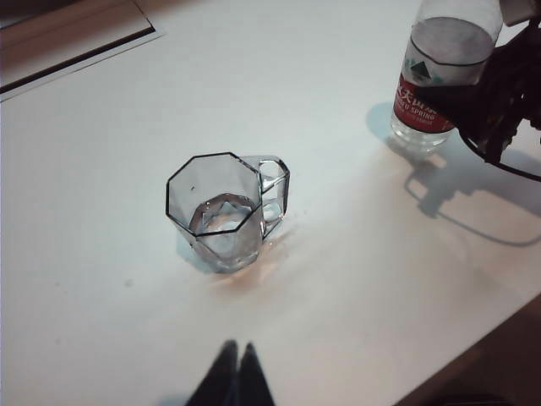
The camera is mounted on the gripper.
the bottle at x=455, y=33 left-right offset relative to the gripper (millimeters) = right by 150
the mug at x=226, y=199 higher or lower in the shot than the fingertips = higher
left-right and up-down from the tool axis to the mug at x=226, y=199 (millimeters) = left by 45, down by 103
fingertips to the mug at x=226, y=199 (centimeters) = 29.6
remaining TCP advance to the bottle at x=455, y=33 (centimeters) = 27.8
